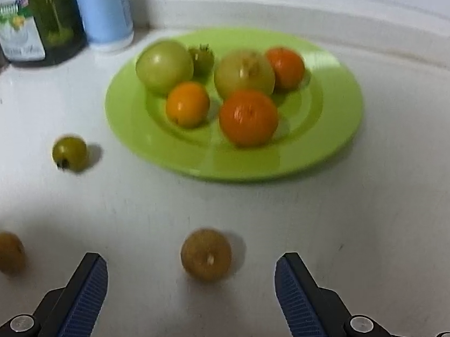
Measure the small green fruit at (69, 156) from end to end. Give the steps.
Physical size ~ 2.6 cm
Endpoints: (68, 170), (73, 135)
Apparent size = sqrt((73 - 68)**2 + (170 - 135)**2) = 35 px
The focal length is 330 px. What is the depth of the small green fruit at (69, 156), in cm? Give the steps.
Depth = focal length * physical size / apparent size = 330 * 2.6 / 35 = 24.5 cm
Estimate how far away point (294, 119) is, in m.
0.26
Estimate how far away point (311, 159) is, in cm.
20.7
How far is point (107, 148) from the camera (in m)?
0.26
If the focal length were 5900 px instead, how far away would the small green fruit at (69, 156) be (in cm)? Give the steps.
Depth = focal length * physical size / apparent size = 5900 * 2.6 / 35 = 438.3 cm
